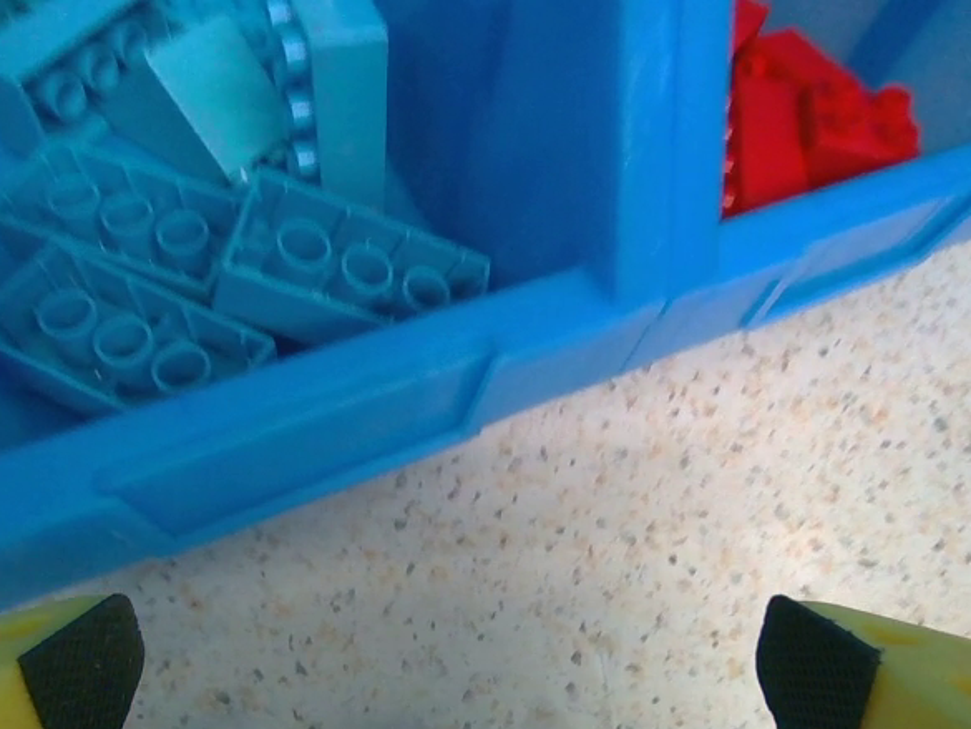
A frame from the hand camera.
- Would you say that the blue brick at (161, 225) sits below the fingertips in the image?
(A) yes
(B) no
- B
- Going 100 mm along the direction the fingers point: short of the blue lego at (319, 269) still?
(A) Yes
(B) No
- B
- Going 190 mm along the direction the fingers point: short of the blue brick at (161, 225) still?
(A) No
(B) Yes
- A
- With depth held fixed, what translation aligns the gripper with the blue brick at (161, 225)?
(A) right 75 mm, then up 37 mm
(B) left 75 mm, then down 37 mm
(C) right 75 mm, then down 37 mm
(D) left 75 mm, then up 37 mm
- D
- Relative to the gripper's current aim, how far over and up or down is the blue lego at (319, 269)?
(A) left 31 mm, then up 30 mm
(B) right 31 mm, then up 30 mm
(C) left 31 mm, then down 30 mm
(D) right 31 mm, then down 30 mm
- A
